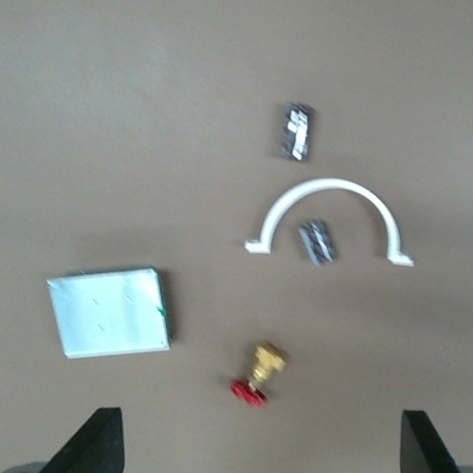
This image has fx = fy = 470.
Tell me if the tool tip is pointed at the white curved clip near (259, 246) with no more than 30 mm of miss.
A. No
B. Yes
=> A.
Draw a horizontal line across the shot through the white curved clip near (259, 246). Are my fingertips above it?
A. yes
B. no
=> B.
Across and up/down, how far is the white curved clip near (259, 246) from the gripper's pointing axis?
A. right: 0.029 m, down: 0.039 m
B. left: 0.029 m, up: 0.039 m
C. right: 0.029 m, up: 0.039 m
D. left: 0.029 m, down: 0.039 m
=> B.
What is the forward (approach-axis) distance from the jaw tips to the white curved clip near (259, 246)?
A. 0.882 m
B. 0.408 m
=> B.
